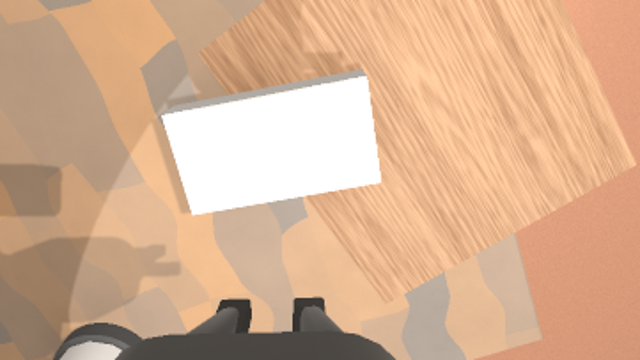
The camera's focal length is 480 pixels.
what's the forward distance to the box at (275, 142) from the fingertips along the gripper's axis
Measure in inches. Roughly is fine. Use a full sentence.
Moving straight along its axis, the tool tip reaches the level of the box at (275, 142) after 8 in.
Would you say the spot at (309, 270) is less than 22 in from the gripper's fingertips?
yes
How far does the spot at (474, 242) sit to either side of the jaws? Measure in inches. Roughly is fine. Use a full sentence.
The lateral move that lines the hand up with the spot at (474, 242) is 6 in right.
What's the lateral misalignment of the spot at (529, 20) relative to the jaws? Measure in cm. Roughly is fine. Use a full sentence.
The horizontal offset in the image from the tool tip to the spot at (529, 20) is 17 cm right.
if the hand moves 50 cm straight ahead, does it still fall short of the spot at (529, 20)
no
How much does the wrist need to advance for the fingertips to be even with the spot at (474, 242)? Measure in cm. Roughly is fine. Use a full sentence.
Ignoring sideways offset, the spot at (474, 242) is ahead of the fingertips along the gripper's axis by 24 cm.
